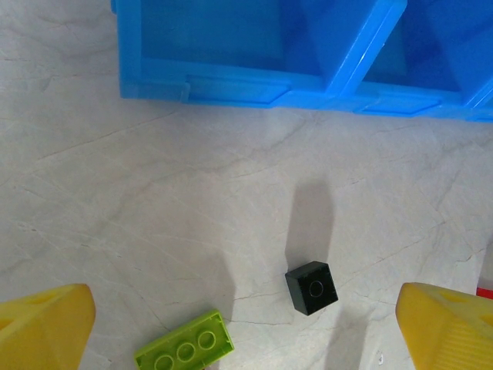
Swiping the lime-green brick at (185, 351) toward the gripper: right or left, from the camera's view?
Options: right | left
Answer: right
Which object has less sideways clearance from the picture's left border, the lime-green brick at (185, 351) or the black cube at (312, 288)?
Options: the lime-green brick | the black cube
Answer: the lime-green brick
If this image is rotated 90 degrees counterclockwise, would the divider at (362, 42) end up below or above the gripper?
Options: below | above
Answer: above
